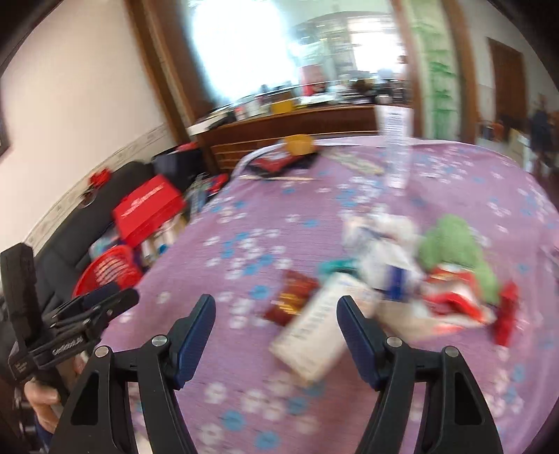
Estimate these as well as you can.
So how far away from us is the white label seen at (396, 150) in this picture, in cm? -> 32.0 cm
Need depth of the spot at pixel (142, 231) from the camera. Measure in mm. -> 862 mm
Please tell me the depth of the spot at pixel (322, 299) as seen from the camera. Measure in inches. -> 8.1 in
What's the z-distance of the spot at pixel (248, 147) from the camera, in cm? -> 103.6 cm
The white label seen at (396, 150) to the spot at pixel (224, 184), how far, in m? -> 0.929 m
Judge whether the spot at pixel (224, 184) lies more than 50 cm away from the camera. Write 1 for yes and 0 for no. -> 1
